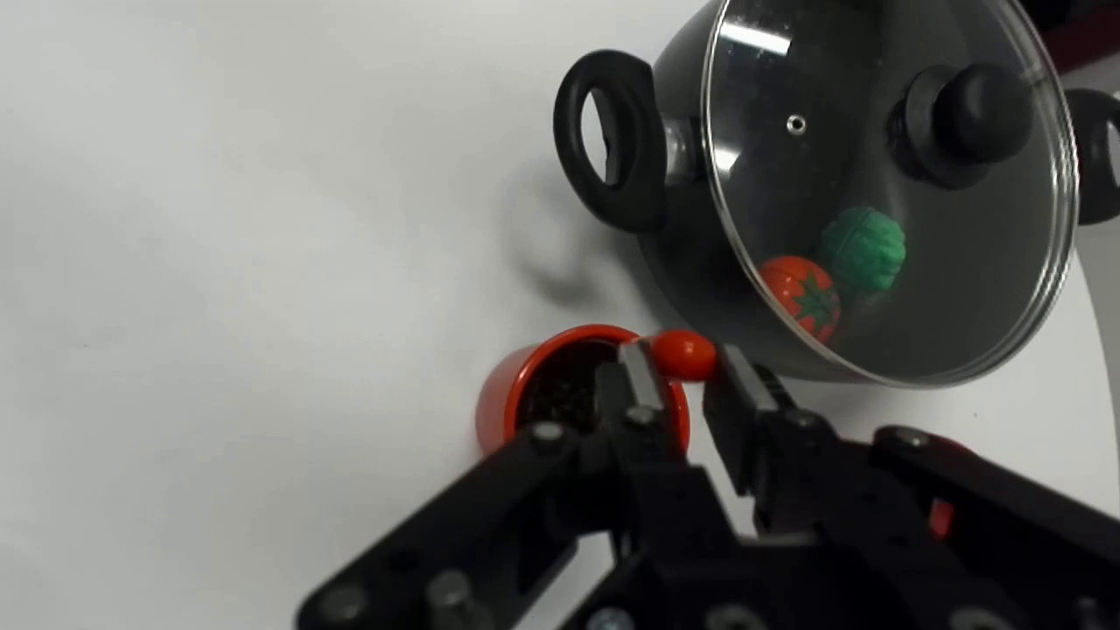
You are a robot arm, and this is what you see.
camera to the red handle distance pls
No need to be exact.
16 cm
Would the red handle go between two walls 2.9 cm apart? (yes/no)
Yes
